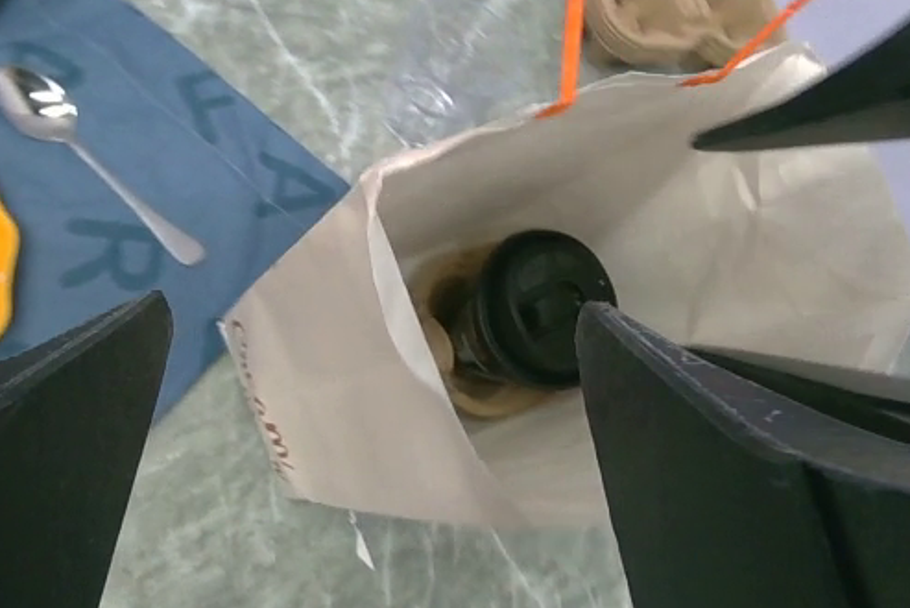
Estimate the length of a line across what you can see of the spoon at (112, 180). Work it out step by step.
True size ≈ 17.0 cm
Opposite edges: (0, 69), (195, 263)
Size in the image = √((195 - 0)² + (263 - 69)²) = 275 px
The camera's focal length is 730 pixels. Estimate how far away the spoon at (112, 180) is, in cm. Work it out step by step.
Distance from the camera = focal length × true size / size in the image = 730 × 17.0 / 275 = 45.1 cm
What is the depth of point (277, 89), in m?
0.532
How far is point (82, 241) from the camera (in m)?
0.437
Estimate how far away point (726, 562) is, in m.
0.082
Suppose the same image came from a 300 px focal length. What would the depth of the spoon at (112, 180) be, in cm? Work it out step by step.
Distance from the camera = focal length × true size / size in the image = 300 × 17.0 / 275 = 18.5 cm
